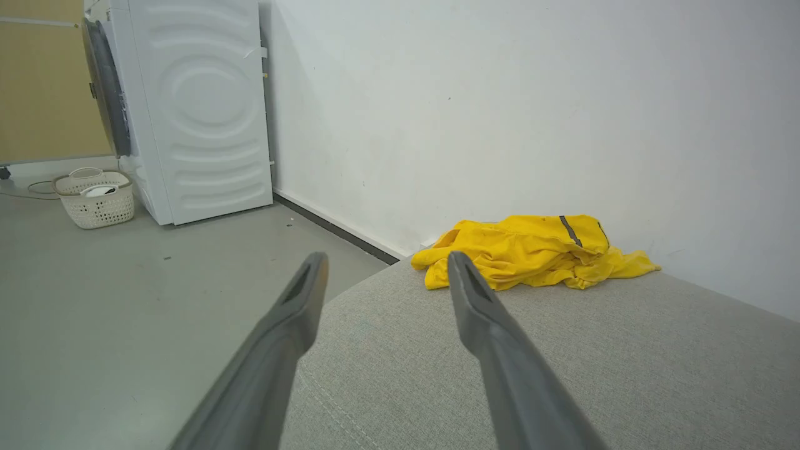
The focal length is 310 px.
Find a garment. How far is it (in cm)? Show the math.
Position in the image: (531, 250)
Endpoints: (534, 216), (536, 286)
Apparent span = sqrt((536 - 534)**2 + (286 - 216)**2) = 70 px
Real span ~ 9.3 cm
Depth = focal length * real span / apparent span = 310 * 9.3 / 70 = 41.2 cm
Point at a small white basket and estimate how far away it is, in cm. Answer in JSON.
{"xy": [94, 197], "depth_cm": 113.2}
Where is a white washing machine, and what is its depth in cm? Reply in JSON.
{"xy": [194, 106], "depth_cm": 110.9}
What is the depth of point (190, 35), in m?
1.02
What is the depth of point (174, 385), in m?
0.63
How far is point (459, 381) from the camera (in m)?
0.27
